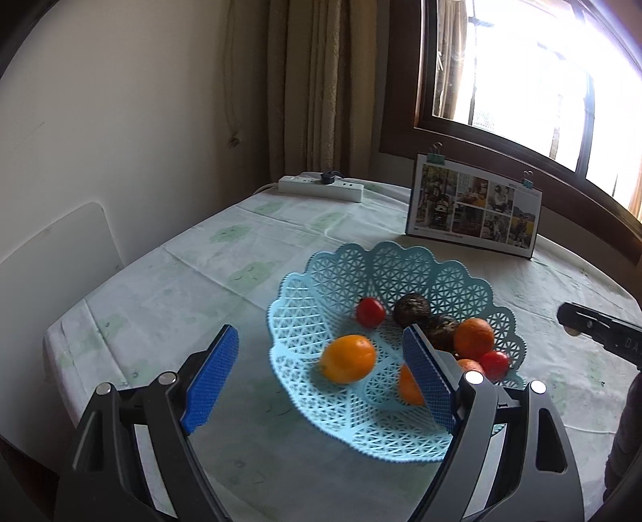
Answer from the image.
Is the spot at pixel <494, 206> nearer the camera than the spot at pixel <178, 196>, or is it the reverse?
spot at pixel <494, 206>
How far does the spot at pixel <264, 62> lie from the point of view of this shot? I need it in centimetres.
64.0
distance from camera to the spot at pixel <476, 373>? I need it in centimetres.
6.8
